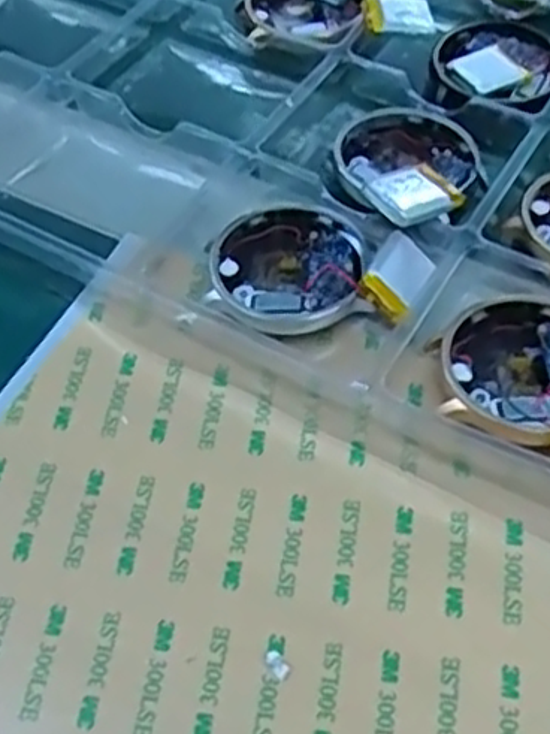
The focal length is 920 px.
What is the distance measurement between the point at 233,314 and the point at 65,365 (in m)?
0.048

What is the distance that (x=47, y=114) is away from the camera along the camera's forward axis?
30.3 cm

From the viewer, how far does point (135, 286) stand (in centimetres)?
26.5

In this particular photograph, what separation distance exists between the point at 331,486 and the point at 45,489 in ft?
0.237

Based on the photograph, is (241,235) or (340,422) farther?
(241,235)

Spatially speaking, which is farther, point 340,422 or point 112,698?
point 340,422

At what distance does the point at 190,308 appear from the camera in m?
0.260

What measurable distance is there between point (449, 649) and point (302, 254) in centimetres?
11.7

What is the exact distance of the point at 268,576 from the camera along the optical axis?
0.717 ft

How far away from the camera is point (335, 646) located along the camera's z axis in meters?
0.209

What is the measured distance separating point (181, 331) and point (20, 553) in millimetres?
75

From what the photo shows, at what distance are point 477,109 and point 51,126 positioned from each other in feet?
0.458

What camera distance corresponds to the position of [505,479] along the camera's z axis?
22.9 centimetres

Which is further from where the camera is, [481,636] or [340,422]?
[340,422]

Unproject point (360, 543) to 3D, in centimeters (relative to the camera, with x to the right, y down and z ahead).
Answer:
(2.1, 4.3, 22.2)

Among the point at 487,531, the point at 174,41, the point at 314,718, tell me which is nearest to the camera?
the point at 314,718

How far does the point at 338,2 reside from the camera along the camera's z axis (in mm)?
332

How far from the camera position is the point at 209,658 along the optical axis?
0.209 meters

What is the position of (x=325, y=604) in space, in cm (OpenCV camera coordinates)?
(1.2, 5.6, 21.5)

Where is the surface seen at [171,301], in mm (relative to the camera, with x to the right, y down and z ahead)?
(-30, -19, 262)

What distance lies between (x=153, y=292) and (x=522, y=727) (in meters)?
0.147

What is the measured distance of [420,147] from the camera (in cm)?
30.1

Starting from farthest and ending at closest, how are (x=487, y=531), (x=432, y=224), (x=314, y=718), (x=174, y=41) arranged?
(x=174, y=41) > (x=432, y=224) > (x=487, y=531) > (x=314, y=718)
